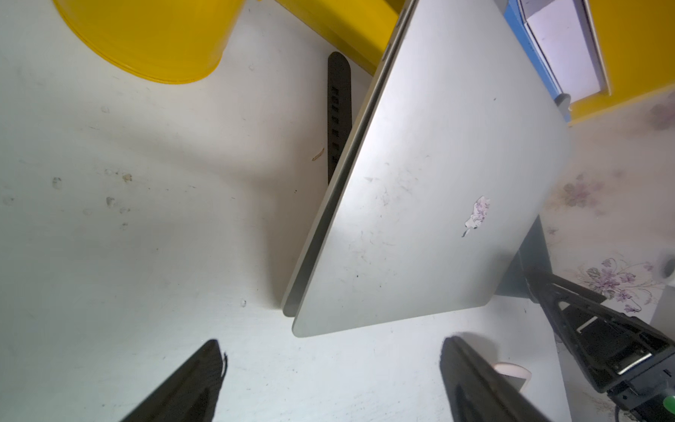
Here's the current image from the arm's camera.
1. Would you say the point at (242, 389) or the point at (631, 36) is farther from the camera?
point at (631, 36)
2. For this image, determine the depth of the point at (636, 117). Report lengths in mm. No need to be exact.
622
3. Can you tell how much farther the camera is from the point at (515, 145) than from the point at (87, 204) in mm? No need to be exact.
79
4. which one is more distant the point at (401, 338) or the point at (120, 67)
point at (401, 338)
5. So how far is the point at (515, 145) from the point at (401, 338) in mm? No need to be exact.
196
6. Report the point-to-point distance between the point at (631, 36) and the point at (636, 117). Report lengths in mm. No need to be exact.
417
7. Based on this photo, what's the distance between the point at (120, 67) and the point at (242, 389) in mm? No need to be exact.
198
